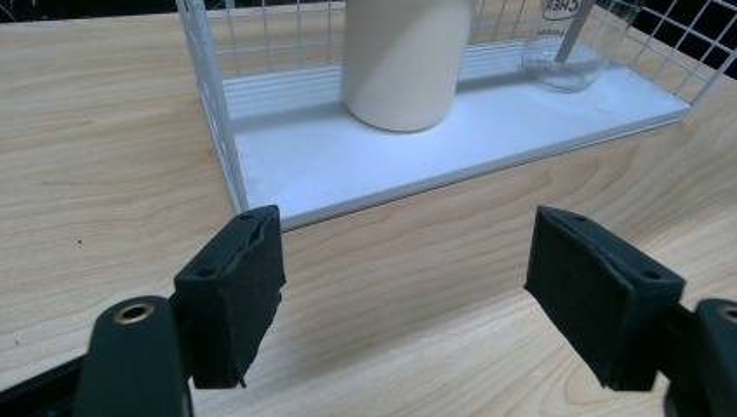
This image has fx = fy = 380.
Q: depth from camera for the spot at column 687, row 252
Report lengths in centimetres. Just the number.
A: 24.3
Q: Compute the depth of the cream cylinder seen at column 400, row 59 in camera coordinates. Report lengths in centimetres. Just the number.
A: 22.9
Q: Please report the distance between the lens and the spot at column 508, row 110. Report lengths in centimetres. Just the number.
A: 30.2
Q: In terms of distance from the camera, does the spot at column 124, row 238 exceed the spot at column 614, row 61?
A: Nope
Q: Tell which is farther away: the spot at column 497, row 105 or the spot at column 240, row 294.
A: spot at column 497, row 105
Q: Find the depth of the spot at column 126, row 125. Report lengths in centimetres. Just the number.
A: 27.1
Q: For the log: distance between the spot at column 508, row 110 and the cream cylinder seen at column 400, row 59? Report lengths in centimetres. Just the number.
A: 11.9
